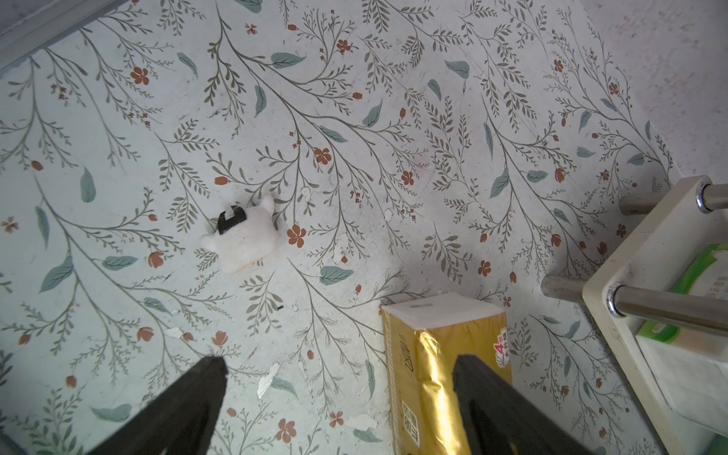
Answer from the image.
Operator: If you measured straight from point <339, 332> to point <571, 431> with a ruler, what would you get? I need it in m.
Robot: I'd say 0.299 meters.
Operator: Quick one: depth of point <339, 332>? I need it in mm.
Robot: Looks like 238 millimeters.
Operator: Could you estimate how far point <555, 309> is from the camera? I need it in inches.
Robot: Looks like 11.5 inches.
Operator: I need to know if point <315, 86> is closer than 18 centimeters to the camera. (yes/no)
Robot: no
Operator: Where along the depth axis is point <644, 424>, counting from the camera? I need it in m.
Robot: Approximately 0.314 meters.
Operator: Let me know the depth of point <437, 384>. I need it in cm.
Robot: Close to 17.9 centimeters.
